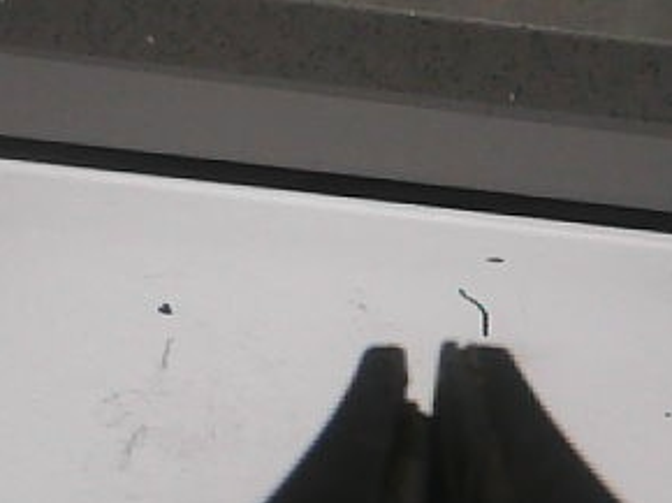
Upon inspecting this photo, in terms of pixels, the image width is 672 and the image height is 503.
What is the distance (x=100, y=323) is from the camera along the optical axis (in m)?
0.445

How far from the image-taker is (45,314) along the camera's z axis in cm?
44.8

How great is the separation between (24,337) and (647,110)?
28.1 centimetres

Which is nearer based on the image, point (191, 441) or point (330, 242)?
point (191, 441)

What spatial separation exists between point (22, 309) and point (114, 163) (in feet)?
0.427

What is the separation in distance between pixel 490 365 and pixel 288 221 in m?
0.410

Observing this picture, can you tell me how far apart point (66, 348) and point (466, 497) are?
35.0 centimetres

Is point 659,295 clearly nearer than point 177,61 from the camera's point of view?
Yes

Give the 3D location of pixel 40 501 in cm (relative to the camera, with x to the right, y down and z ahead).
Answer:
(-8.9, 7.5, 36.3)

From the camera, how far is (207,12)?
0.512 m

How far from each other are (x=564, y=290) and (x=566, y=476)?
0.399 metres

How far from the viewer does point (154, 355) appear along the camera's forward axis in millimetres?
430

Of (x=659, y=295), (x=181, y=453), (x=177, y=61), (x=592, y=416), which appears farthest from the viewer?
(x=177, y=61)

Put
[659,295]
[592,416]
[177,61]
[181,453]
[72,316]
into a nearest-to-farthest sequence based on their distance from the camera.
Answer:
[181,453]
[592,416]
[72,316]
[659,295]
[177,61]

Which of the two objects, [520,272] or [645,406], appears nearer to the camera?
[645,406]

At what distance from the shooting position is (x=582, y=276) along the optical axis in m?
0.493

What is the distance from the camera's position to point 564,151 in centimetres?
52.6

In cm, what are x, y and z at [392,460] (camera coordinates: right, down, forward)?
(0.5, 1.8, 10.0)

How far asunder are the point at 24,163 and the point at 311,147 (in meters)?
0.137

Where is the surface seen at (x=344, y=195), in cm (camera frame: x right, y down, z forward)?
(0.4, -2.7, 55.3)

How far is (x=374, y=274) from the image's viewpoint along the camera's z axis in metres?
0.487

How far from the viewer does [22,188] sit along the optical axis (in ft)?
1.752

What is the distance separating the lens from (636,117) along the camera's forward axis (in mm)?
508
